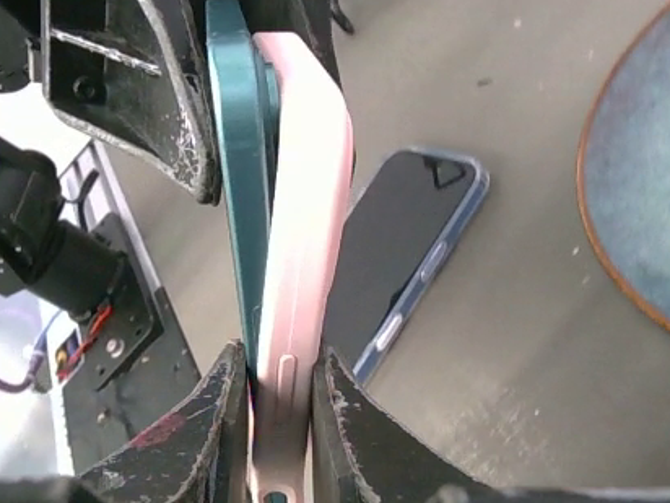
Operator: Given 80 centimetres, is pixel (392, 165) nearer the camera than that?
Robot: yes
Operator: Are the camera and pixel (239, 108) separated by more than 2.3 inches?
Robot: yes
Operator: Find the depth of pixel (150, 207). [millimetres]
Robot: 563 millimetres
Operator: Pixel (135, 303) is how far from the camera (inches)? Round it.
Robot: 19 inches
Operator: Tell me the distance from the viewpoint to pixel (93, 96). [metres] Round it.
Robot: 0.19 metres
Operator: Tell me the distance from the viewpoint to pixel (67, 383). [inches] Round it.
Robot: 19 inches
